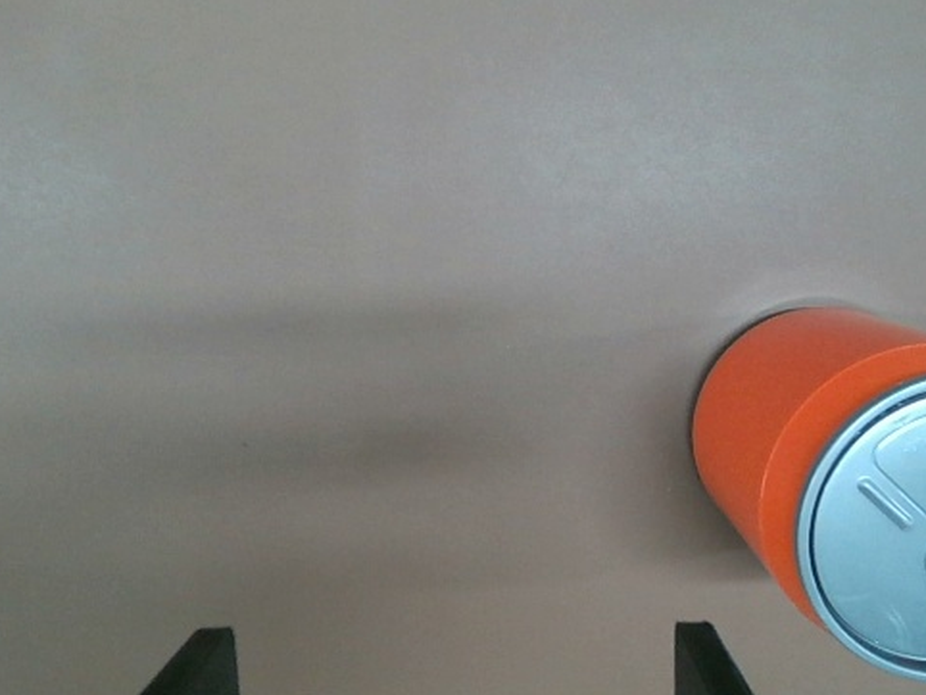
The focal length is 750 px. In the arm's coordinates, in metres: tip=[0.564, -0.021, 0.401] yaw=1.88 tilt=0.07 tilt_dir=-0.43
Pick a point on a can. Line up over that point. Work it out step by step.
Can: pixel (913, 484)
Going straight down, the gripper lands at: (513, 351)
Gap right in the picture ≈ 0.203 m
Gap up in the picture ≈ -0.035 m
Picture right, in the arm's axes = (cos(yaw), sin(yaw)) = (cos(1.88), sin(1.88)) = (-0.304, 0.953)
Picture up, in the arm's axes = (-sin(yaw), cos(yaw)) = (-0.953, -0.304)
Move = gap right * picture right + gap up * picture up = 0.203 * (-0.304, 0.953) + (-0.035) * (-0.953, -0.304) = (-0.028, 0.204) m
Goal = tip + move = (0.564, -0.021) + (-0.028, 0.204) = (0.536, 0.183) m
Distance to move = sqrt((-0.028)^2 + 0.204^2) = 0.206 m
Lined up to begin with (within 0.02 m)? 0.206 >= 0.02, so no
